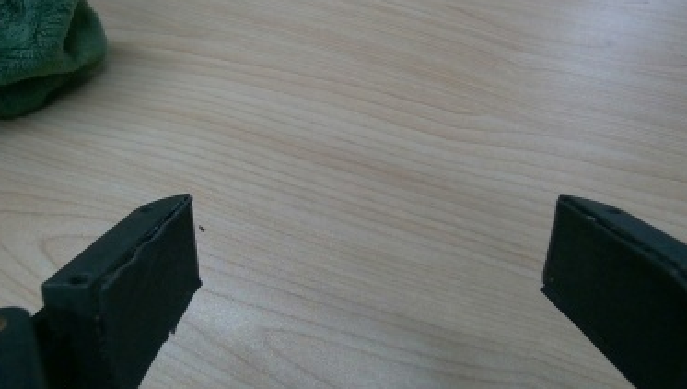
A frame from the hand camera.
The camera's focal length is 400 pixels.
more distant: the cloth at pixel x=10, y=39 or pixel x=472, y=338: the cloth at pixel x=10, y=39
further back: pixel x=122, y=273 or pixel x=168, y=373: pixel x=168, y=373
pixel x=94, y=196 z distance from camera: 6 inches
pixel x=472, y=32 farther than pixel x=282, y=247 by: 3 inches
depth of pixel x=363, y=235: 6 inches
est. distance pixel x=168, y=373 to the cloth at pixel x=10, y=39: 6 inches
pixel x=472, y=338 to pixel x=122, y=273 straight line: 4 inches
